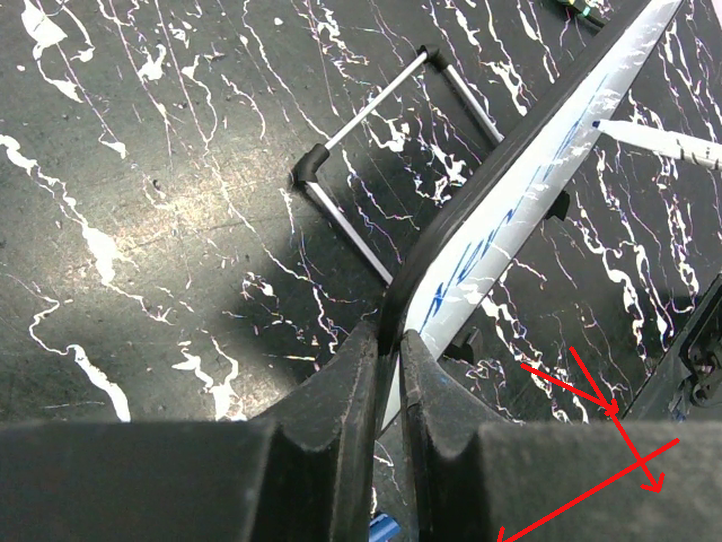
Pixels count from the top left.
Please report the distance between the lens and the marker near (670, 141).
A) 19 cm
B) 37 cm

A

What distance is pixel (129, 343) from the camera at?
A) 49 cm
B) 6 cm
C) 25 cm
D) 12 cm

C

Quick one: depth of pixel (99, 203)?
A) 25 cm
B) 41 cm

A

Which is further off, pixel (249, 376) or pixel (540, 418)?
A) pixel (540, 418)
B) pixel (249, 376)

A

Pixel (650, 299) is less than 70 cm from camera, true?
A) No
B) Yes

B

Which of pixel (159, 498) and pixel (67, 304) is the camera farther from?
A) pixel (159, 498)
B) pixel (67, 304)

B

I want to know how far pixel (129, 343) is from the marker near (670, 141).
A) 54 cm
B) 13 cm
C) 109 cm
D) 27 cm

D

